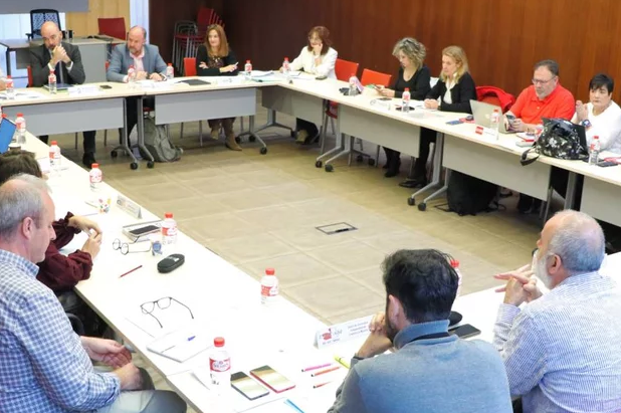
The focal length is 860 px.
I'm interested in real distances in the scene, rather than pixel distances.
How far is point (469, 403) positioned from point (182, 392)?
45.5 inches

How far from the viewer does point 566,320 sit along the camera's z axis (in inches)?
99.4

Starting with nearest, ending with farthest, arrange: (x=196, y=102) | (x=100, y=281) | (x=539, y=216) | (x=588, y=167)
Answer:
(x=100, y=281)
(x=588, y=167)
(x=539, y=216)
(x=196, y=102)

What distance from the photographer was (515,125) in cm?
689

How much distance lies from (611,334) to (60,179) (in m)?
3.71

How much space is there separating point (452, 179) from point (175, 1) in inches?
299

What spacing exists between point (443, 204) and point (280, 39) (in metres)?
5.70

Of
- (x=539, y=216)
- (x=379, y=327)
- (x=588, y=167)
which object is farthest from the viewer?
(x=539, y=216)

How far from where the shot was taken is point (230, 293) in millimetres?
3673

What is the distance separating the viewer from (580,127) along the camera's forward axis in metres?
6.19

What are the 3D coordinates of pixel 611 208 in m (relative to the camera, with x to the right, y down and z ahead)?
(2.10, 0.01, 5.91)

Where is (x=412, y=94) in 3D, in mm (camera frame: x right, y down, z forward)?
(970, -1057, 8180)

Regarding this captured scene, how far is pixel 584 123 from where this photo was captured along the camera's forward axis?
6.40 m

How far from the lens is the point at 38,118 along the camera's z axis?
7616 millimetres

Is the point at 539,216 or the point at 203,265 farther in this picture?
the point at 539,216

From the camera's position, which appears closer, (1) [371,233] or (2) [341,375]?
(2) [341,375]

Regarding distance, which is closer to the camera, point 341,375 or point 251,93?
point 341,375

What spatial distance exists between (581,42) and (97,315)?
19.9 ft

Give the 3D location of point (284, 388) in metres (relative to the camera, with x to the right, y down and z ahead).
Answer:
(-0.09, 0.61, 2.88)

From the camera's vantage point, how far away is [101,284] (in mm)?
3745

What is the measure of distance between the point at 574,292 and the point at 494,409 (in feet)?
2.21

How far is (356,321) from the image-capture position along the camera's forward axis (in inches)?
127

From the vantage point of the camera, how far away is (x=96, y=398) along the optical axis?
9.36 feet
